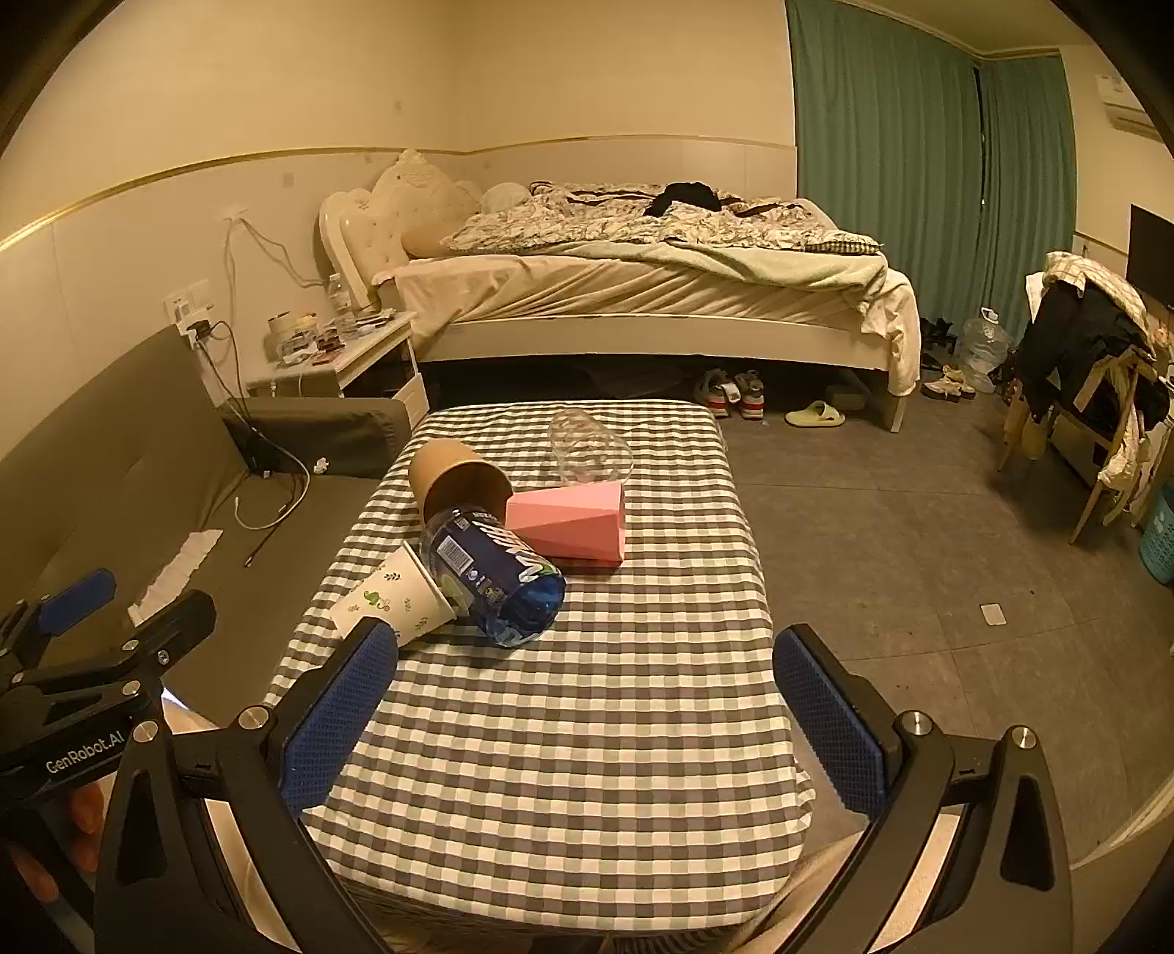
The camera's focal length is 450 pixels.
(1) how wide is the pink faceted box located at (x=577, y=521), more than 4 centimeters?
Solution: yes
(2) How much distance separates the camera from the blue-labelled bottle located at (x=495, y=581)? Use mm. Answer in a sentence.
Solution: The blue-labelled bottle located at (x=495, y=581) is at a depth of 292 millimeters.
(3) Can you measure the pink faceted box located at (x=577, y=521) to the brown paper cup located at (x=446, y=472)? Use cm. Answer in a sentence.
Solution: In the real scene, the pink faceted box located at (x=577, y=521) and the brown paper cup located at (x=446, y=472) are separated by 11.7 centimeters, point to point.
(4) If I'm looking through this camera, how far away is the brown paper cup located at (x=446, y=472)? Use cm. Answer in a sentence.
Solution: From the viewpoint of this photo, the brown paper cup located at (x=446, y=472) is 36.5 centimeters away.
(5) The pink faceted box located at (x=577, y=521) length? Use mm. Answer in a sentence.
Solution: A ruler laid along the pink faceted box located at (x=577, y=521) would read about 96 millimeters.
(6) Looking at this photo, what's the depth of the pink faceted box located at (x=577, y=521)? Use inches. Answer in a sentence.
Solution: The depth of the pink faceted box located at (x=577, y=521) is 13.8 inches.
